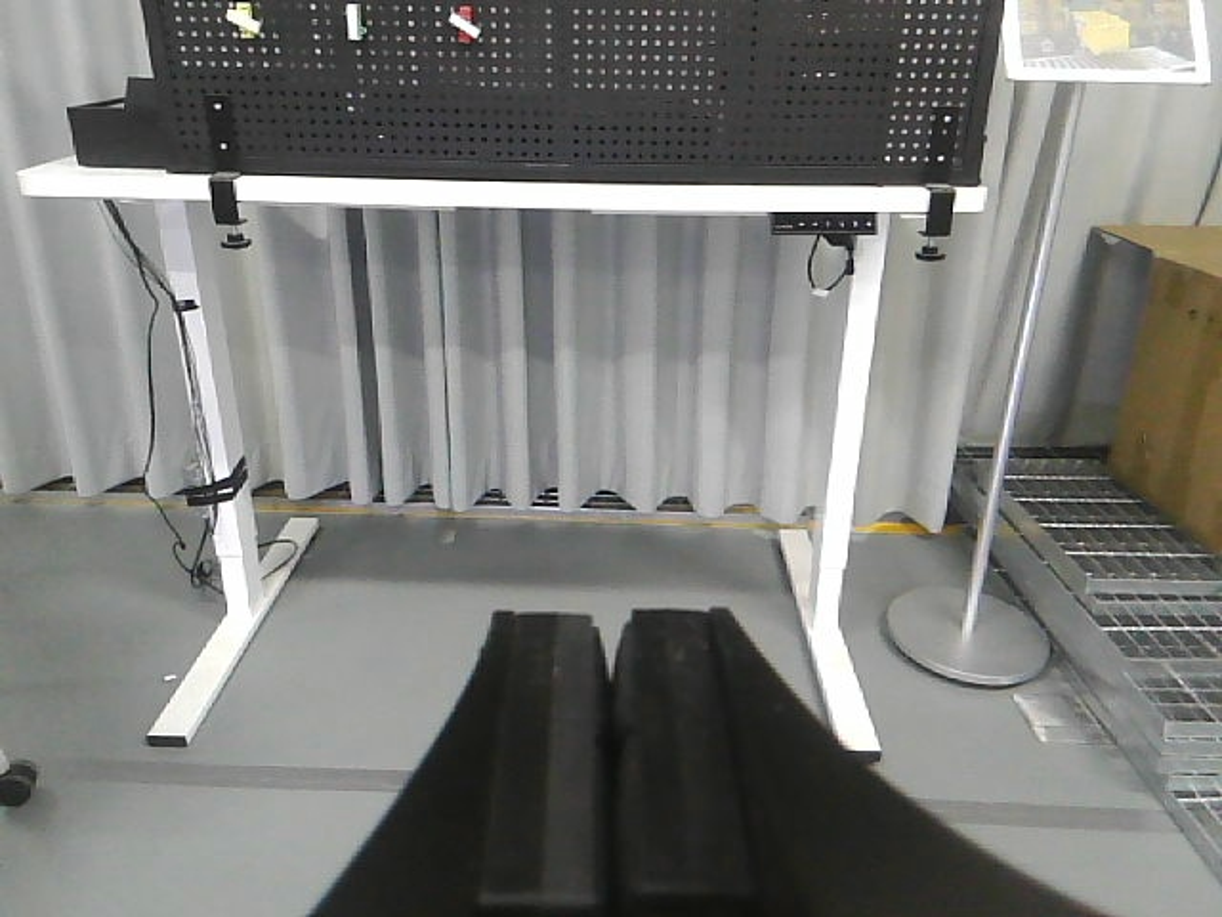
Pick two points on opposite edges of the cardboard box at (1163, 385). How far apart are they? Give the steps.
Physical size ≈ 58.5 cm
Edges: (1163, 226), (1163, 511)
Apparent size = 511 - 226 = 285 px
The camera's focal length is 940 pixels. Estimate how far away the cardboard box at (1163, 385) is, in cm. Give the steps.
Distance = focal length · physical size / apparent size = 940 · 58.5 / 285 = 192.9 cm
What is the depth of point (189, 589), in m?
1.85
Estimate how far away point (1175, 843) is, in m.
1.30
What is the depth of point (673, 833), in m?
0.08
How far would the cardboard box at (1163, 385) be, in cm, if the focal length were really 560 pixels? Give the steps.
Distance = focal length · physical size / apparent size = 560 · 58.5 / 285 = 114.9 cm
